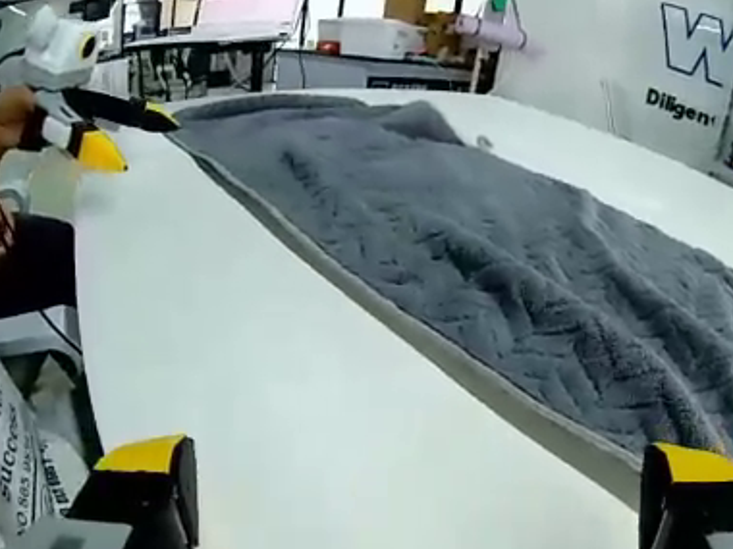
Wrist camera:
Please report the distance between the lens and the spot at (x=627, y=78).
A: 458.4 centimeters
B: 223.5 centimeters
B
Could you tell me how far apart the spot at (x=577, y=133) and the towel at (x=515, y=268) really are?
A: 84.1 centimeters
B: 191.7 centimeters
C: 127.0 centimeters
A
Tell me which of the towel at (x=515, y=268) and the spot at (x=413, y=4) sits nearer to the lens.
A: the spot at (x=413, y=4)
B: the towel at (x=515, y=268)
B
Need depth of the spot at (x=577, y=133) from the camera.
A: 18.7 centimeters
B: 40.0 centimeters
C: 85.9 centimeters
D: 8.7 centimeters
C
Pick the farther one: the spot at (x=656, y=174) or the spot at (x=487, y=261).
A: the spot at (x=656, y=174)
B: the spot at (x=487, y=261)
A
